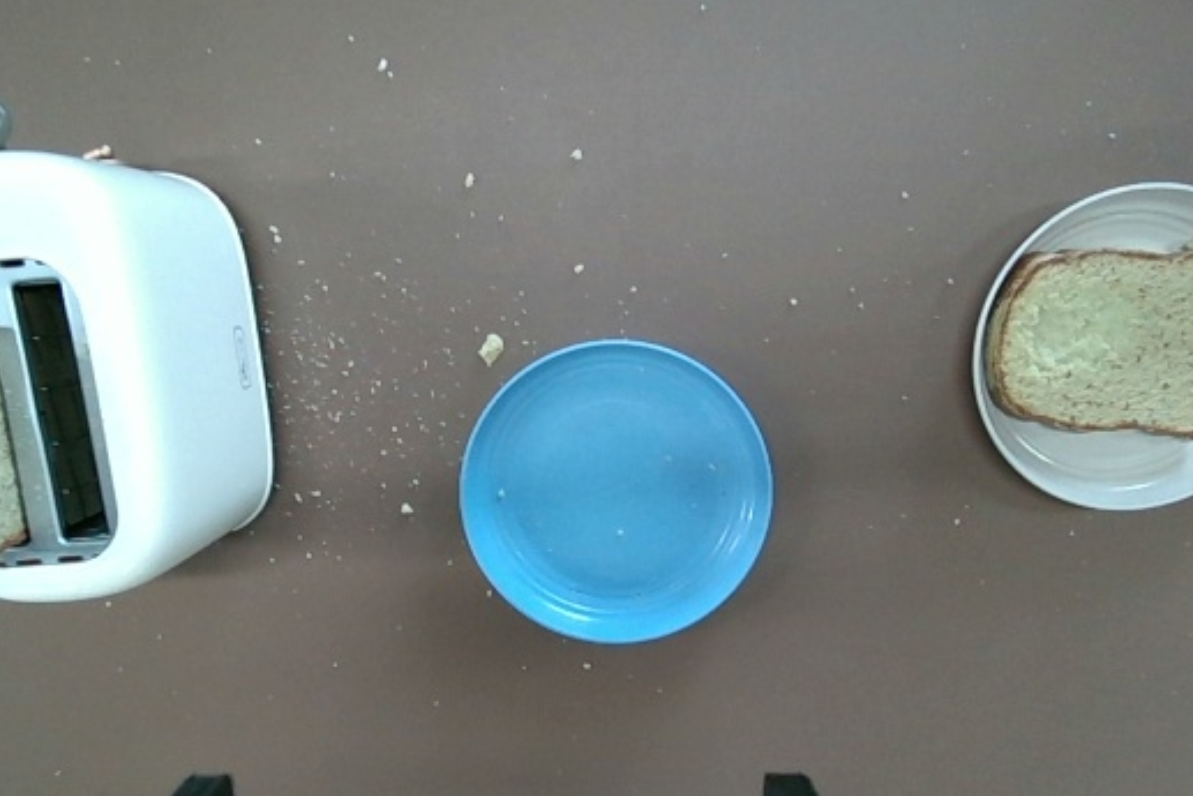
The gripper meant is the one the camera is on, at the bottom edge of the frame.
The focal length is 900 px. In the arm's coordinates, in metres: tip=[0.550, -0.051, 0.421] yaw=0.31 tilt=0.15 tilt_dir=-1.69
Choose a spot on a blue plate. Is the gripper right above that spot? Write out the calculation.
Blue plate: at (619, 487)
Spot straight below the gripper: (582, 407)
Gap right in the picture ~ 0.023 m
Gap up in the picture ~ -0.053 m
Picture right, in the arm's axes = (cos(yaw), sin(yaw)) = (cos(0.31), sin(0.31)) = (0.952, 0.305)
Picture up, in the arm's axes = (-sin(yaw), cos(yaw)) = (-0.305, 0.952)
Move = gap right * picture right + gap up * picture up = 0.023 * (0.952, 0.305) + (-0.053) * (-0.305, 0.952) = (0.038, -0.043) m
New position = tip + move = (0.550, -0.051) + (0.038, -0.043) = (0.588, -0.094) m
Distance to move = sqrt(0.038**2 + (-0.043)**2) = 0.057 m
Lined up (within 0.02 m)? 0.057 >= 0.02, so no
